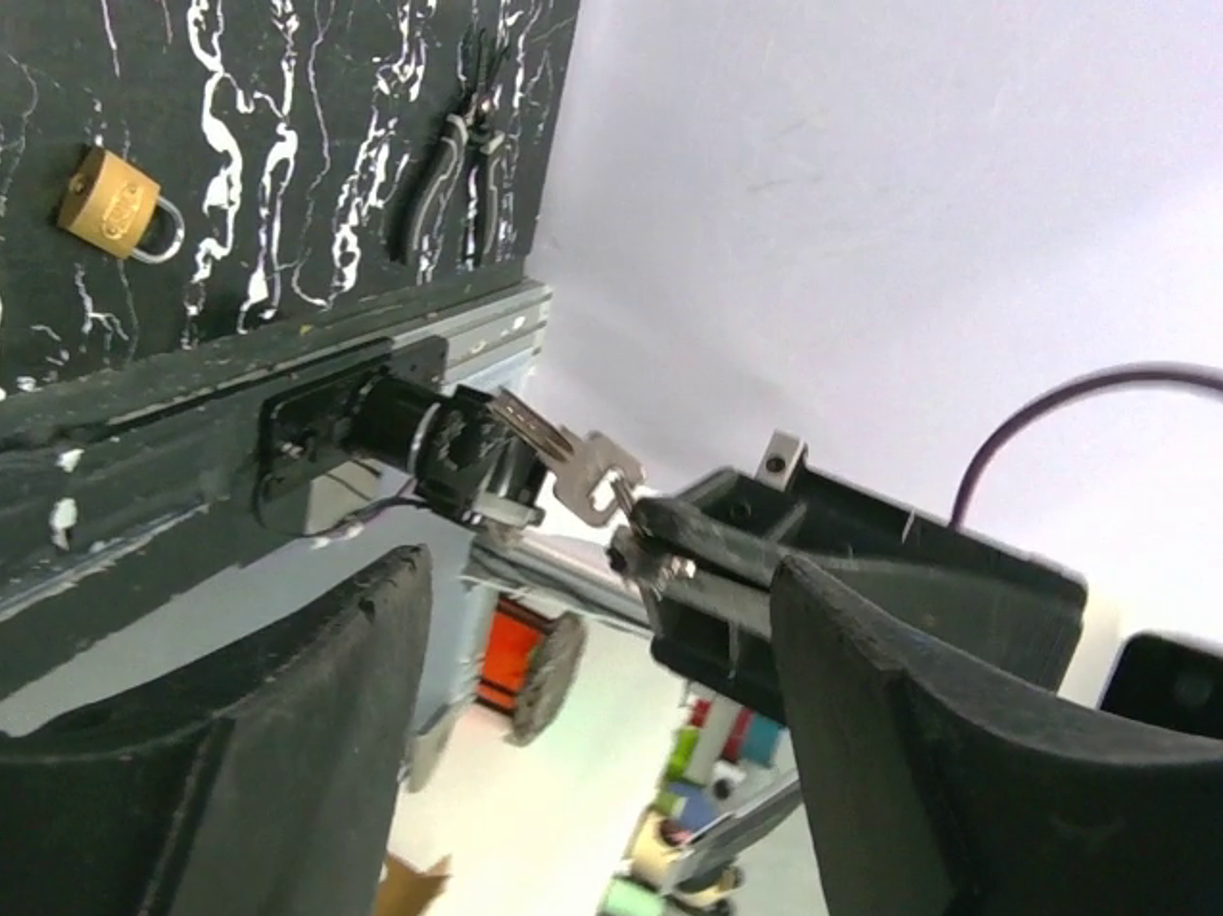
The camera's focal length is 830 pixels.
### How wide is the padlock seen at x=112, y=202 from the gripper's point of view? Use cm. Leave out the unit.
3.6

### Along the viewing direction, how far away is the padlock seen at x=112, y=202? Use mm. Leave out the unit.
341

